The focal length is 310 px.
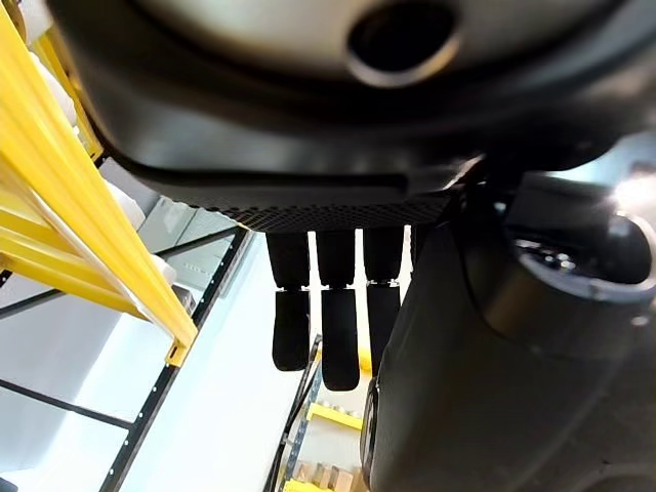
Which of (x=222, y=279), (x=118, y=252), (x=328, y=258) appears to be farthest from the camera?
(x=222, y=279)

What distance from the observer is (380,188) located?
0.062 meters

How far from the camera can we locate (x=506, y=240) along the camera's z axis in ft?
0.174

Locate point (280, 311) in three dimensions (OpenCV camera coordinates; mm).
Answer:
(-28, 23, 146)

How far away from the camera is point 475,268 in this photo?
0.186 feet

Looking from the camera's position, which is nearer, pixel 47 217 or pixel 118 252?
pixel 47 217

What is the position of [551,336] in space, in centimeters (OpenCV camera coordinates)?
(3.6, 1.3, 5.2)

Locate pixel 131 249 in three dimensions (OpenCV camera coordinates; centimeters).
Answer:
(-24.3, -1.5, 36.2)

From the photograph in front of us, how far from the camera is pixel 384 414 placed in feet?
0.283

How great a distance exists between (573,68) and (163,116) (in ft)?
0.208

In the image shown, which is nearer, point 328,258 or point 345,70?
point 345,70

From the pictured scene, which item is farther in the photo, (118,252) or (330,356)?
(118,252)

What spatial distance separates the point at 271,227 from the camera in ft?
0.322

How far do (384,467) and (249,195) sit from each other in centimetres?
8.3

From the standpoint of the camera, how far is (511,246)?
52 mm

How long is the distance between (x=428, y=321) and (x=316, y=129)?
4.6 centimetres

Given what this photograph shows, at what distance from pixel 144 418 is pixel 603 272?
0.876 meters

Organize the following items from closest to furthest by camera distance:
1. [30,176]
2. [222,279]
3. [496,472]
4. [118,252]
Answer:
[496,472] → [30,176] → [118,252] → [222,279]

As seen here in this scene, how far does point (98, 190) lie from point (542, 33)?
335 millimetres

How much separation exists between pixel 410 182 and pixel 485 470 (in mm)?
65

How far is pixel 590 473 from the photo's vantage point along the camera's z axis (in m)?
0.061

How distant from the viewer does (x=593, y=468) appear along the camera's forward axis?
0.199 feet

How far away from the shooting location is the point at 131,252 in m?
0.365
